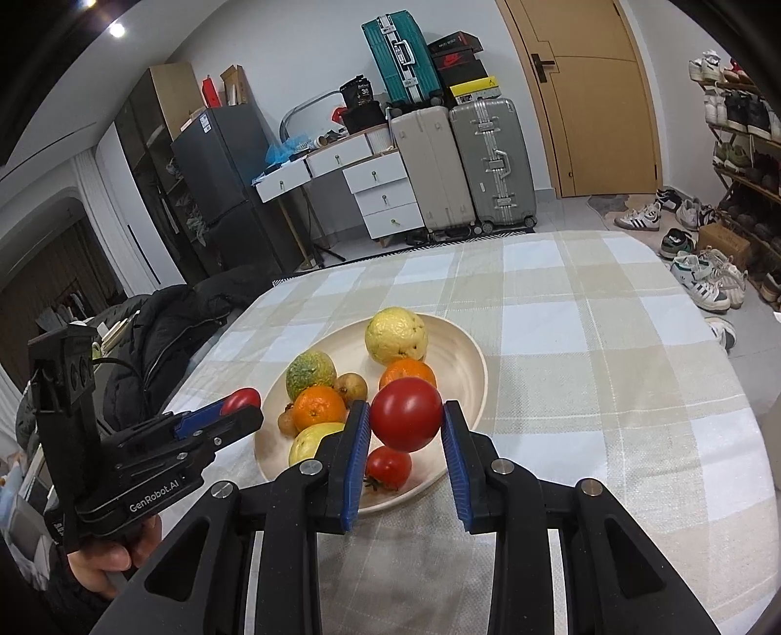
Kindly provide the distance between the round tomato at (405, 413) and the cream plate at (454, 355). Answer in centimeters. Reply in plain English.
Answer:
Straight line: 15 centimetres.
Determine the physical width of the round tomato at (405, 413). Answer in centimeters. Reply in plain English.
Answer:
3 centimetres, roughly.
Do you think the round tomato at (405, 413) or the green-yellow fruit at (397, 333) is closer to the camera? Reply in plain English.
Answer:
The round tomato is in front.
